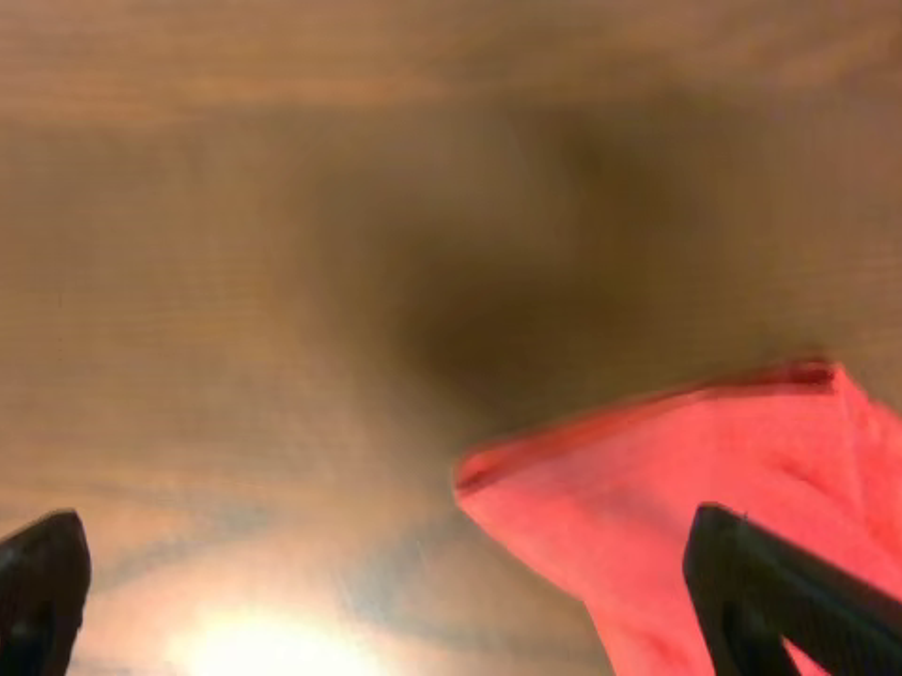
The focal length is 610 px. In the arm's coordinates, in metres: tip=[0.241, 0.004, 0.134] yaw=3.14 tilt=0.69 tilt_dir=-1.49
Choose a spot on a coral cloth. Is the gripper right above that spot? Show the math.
Coral cloth: pixel (773, 444)
Going straight down, the gripper lands at: (407, 521)
Error right in the image ≈ 0.140 m
Error up in the image ≈ 0.029 m
Image right, in the arm's axes = (cos(yaw), sin(yaw)) = (cos(3.14), sin(3.14)) = (-1.000, 0.002)
Image up, in the arm's axes = (-sin(yaw), cos(yaw)) = (-0.002, -1.000)
Move = error right × image right + error up × image up = 0.140 × (-1.000, 0.002) + 0.029 × (-0.002, -1.000) = (-0.140, -0.029) m
New position = tip + move = (0.241, 0.004) + (-0.140, -0.029) = (0.101, -0.025) m
Distance to move = √((-0.140)² + (-0.029)²) = 0.143 m
Lined up (within 0.02 m)? 0.143 ≥ 0.02, so no
